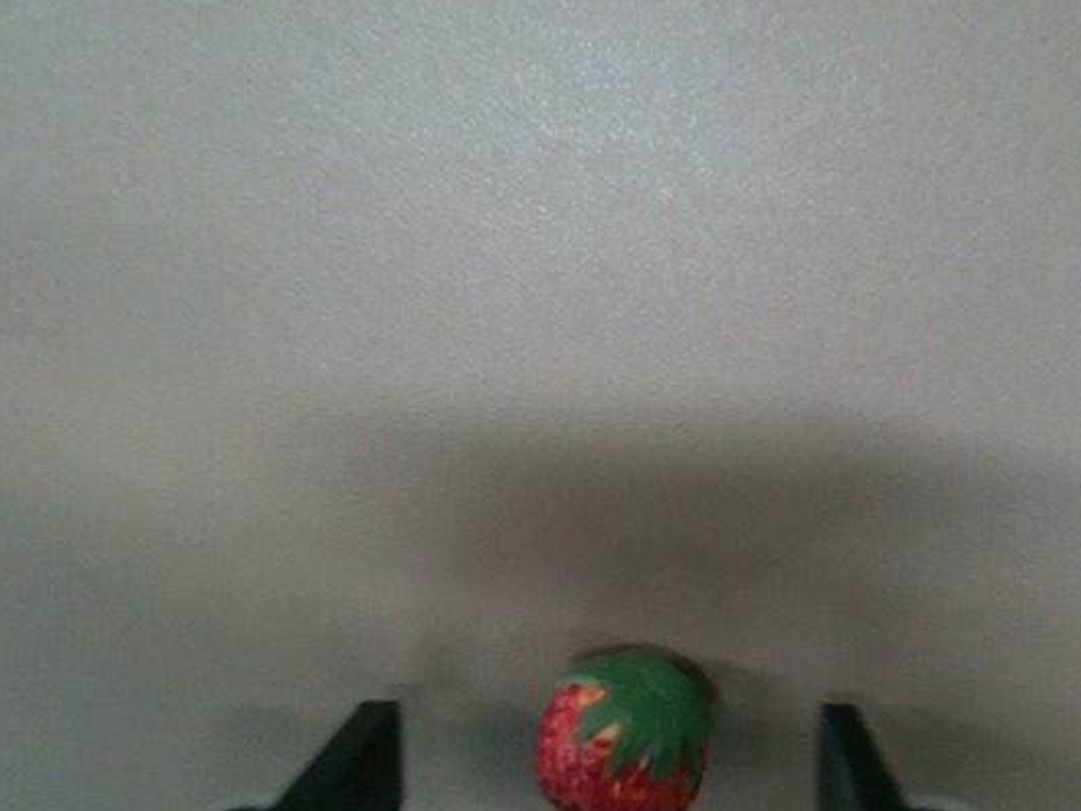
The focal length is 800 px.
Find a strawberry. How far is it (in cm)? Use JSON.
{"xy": [627, 717], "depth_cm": 13.6}
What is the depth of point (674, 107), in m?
0.137
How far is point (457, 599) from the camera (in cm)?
15.2
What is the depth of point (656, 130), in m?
0.138
